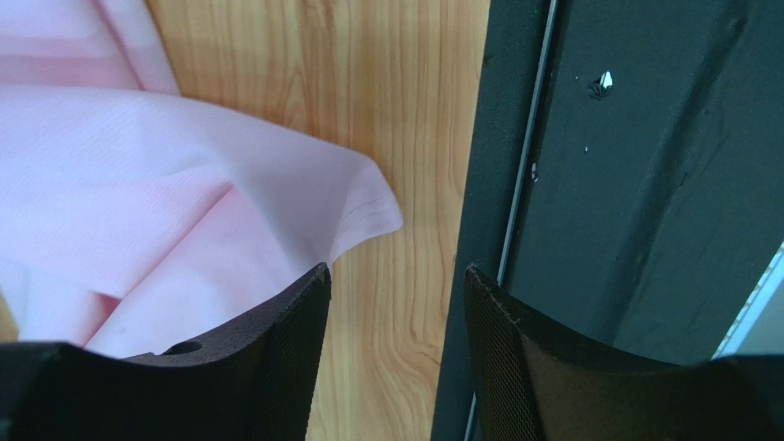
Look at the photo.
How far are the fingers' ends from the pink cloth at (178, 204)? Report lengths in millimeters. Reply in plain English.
Close to 104 mm.
